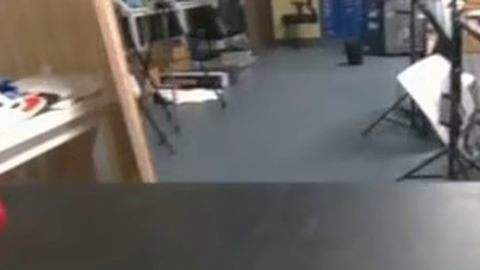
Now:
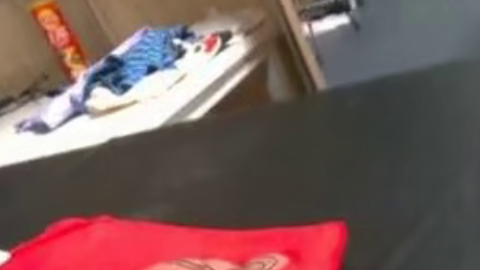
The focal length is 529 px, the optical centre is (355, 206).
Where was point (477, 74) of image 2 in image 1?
[250, 201]
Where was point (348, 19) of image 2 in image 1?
[215, 96]
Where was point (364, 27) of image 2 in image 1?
[229, 108]
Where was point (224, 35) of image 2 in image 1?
[51, 98]
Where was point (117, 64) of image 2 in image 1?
out of view
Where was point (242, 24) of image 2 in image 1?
[74, 91]
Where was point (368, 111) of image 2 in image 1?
[144, 215]
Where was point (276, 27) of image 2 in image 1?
[111, 100]
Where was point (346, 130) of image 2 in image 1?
[114, 231]
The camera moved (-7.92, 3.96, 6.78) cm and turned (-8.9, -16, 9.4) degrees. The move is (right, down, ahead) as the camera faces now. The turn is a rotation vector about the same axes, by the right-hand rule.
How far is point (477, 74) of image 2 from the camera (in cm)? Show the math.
Match in image 1: (250, 201)
Lens distortion: small
Corrected for the turn = (250, 201) rotated by (8.9, 16, -9.4) degrees = (392, 124)
Parallax in x = 392 − 477 = -85 px
Pixels from centre = 392 − 355 = 37 px
Depth = (focal length × move right − pixels from centre × move ahead) / parallax = (529 × (-7.92) − 37 × 6.78) / (-85) = (-4189.68 − 250.86) / (-85) = -4440.54 / (-85) = 52.2 cm
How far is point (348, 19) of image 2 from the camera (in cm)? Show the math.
Match in image 1: (215, 96)
Lens distortion: small
Corrected for the turn = (215, 96) rotated by (8.9, 16, -9.4) degrees = (340, 26)
Parallax in x = 340 − 348 = -8 px, too small to triangulate
Depth ≈ 447.1 cm
